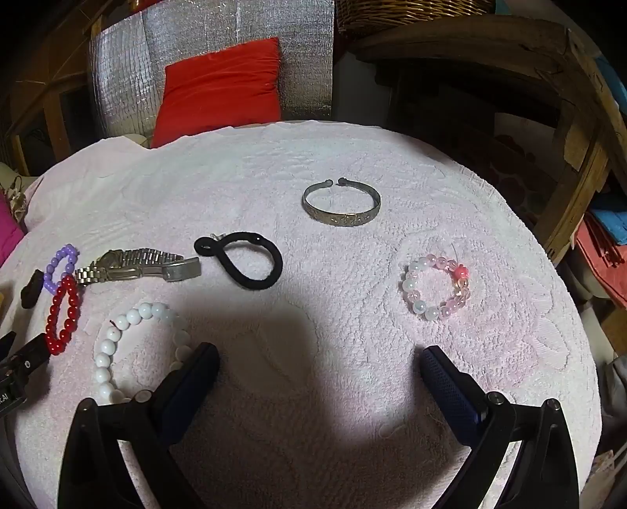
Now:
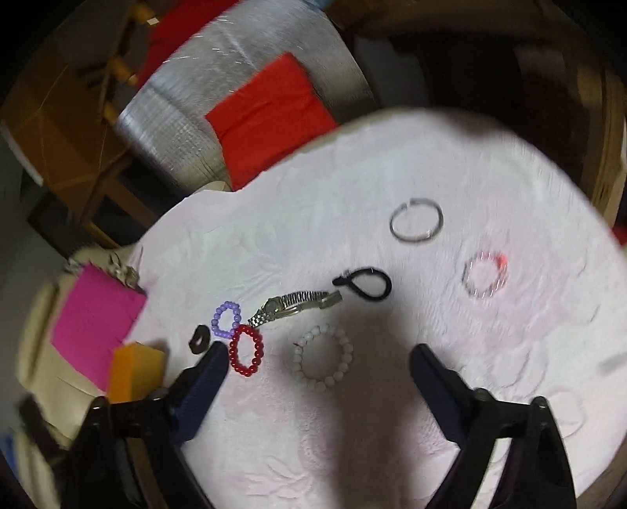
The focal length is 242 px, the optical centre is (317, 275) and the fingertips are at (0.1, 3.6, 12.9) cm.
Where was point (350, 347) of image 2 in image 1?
[187, 352]
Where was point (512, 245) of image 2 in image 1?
[471, 260]
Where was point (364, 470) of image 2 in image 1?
out of view
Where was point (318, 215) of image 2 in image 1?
[215, 174]
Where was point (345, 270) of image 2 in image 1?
[219, 234]
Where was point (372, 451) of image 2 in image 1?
out of view
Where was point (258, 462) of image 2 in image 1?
out of view
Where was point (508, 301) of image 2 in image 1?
[467, 330]
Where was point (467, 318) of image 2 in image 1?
[404, 345]
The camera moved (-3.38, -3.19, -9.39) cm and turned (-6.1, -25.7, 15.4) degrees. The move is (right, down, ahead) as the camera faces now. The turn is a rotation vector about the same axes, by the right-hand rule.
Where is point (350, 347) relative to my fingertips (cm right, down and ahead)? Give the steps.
Same point in image 1: (187, 352)
Lens distortion: too large to triangulate
Depth by eye ≈ 22.0 cm
Right of the camera ≈ 3.2 cm
Down from the camera ≈ 6.8 cm
From the fingertips = (right, down, depth) - fingertips = (3.2, 6.8, 22.0) - (0.1, 3.6, 12.9) = (3.1, 3.2, 9.1) cm
Between the fingers? no
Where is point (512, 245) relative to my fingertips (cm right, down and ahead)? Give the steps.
Same point in image 1: (471, 260)
Lens distortion: too large to triangulate
Depth by eye ≈ 17.9 cm
Right of the camera ≈ 19.3 cm
Down from the camera ≈ -3.0 cm
From the fingertips = (right, down, depth) - fingertips = (19.3, -3.0, 17.9) - (0.1, 3.6, 12.9) = (19.2, -6.6, 5.0) cm
Between the fingers? no
